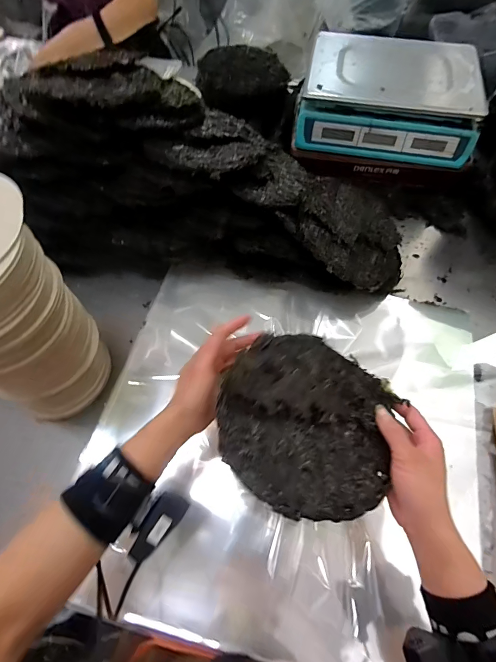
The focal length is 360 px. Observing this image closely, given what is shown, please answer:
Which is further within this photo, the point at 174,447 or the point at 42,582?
the point at 174,447

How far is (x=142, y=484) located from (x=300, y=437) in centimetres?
17.2

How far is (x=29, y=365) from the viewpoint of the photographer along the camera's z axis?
0.433 metres

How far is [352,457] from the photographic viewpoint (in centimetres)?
37.5

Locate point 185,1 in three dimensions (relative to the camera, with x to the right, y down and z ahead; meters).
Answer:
(-0.344, -1.801, 1.962)

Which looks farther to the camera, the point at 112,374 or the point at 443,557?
the point at 112,374

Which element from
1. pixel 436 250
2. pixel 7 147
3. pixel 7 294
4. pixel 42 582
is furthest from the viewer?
pixel 436 250

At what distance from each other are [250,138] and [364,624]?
76.8 centimetres

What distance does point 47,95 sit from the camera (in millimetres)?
491

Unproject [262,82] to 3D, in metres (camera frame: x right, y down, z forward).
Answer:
(0.032, -0.536, 0.773)

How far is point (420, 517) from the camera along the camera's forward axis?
1.116ft

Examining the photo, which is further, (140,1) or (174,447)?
(140,1)

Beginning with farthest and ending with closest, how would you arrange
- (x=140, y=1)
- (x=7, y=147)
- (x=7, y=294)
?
(x=140, y=1) > (x=7, y=147) > (x=7, y=294)

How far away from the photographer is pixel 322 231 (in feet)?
1.892

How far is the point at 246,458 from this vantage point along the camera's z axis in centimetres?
35.0

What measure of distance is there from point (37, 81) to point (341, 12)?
143.6 cm

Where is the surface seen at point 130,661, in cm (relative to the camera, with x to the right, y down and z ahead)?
(-14.1, 39.8, 43.1)

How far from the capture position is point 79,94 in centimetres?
48.4

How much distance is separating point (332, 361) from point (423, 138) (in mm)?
533

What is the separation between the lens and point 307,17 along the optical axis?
5.886ft

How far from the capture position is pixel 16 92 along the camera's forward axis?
0.533 metres

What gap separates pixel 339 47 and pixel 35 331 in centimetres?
77.8

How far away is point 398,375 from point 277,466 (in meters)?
0.349
